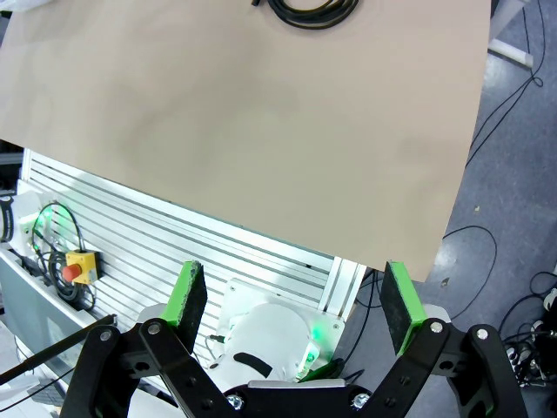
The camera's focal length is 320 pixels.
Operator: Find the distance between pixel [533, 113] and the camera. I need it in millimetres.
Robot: approx. 980 mm
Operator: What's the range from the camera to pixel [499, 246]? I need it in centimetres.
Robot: approx. 111.4 cm
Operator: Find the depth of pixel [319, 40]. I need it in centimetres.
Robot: approx. 36.7 cm
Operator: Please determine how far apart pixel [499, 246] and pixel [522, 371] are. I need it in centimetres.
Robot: approx. 68.7 cm
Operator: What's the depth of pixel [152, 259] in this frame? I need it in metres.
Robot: approx. 0.666 m
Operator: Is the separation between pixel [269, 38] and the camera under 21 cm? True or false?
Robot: false
